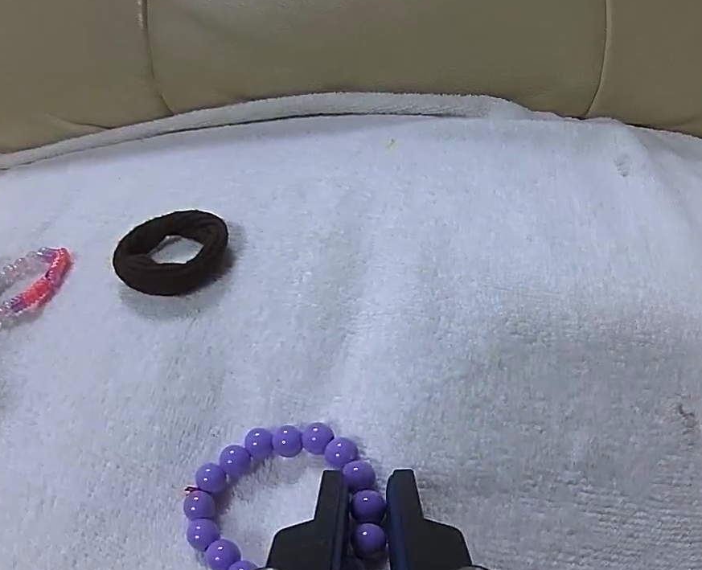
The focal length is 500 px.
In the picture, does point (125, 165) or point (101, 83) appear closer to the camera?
point (125, 165)

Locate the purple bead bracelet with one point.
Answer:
(225,506)

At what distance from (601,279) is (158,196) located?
203mm

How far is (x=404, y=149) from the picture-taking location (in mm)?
236

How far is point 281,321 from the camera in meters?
0.167

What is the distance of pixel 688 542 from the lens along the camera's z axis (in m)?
0.094

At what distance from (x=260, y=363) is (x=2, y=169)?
336mm

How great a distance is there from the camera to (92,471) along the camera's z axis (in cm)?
13.3

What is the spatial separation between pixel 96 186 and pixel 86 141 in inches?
3.16

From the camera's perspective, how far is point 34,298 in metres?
0.184

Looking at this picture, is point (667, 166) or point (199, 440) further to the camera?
point (667, 166)

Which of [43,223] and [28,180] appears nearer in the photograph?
[43,223]

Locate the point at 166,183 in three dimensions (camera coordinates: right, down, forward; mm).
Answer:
(-95, -55, 242)

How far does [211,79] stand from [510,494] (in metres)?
0.276

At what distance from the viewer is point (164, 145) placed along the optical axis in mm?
278

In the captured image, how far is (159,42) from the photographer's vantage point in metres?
0.272

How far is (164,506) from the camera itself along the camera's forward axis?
125 mm

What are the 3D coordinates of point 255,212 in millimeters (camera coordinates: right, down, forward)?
(-41, -32, 211)
